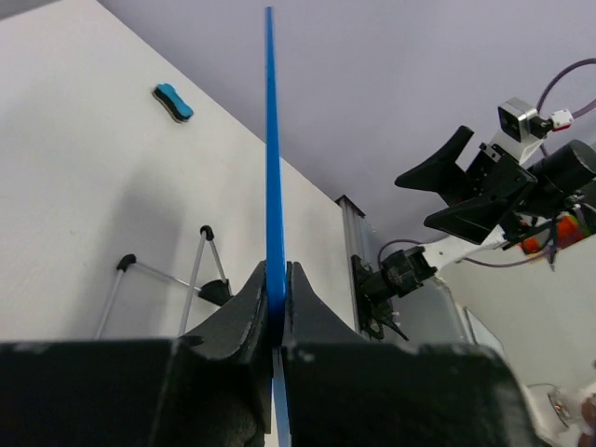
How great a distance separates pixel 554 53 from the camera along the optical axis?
74.8 cm

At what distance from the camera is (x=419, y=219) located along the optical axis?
1043 mm

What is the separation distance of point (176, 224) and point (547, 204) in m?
0.50

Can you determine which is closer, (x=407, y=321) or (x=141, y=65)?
(x=141, y=65)

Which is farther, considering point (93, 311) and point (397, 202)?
point (397, 202)

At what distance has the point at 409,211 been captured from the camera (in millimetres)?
1028

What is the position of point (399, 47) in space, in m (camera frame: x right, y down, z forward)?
(0.213, -0.374, 0.753)

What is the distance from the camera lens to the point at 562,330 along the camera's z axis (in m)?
2.24

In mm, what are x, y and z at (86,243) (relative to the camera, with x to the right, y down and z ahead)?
(-224, 17, 388)

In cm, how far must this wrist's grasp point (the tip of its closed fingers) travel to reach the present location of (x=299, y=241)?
56.9

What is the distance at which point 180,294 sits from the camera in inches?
17.36

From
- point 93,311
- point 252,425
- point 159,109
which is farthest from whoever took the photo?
point 159,109

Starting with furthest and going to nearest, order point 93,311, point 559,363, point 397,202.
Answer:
point 559,363 → point 397,202 → point 93,311

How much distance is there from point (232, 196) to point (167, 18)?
0.41 meters

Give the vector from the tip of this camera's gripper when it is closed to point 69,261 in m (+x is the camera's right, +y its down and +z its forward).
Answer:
(-0.222, 0.017, 0.214)

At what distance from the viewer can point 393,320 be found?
2.686 feet

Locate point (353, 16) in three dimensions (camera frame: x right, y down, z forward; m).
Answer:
(0.114, -0.419, 0.721)

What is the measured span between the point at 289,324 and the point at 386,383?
0.06 m

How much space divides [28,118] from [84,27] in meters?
0.26

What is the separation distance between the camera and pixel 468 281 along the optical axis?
270.3 cm

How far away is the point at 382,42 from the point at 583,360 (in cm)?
235.7

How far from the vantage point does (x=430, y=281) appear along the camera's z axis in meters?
1.19

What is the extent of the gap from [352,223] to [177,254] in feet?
1.90

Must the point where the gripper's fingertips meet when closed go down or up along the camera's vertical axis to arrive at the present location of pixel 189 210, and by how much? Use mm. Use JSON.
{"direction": "up", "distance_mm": 41}

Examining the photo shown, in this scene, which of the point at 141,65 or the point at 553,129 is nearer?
the point at 553,129

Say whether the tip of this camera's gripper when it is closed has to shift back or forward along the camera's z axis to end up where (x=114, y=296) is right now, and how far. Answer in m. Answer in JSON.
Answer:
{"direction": "forward", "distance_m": 0.227}

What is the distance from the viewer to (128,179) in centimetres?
47.9
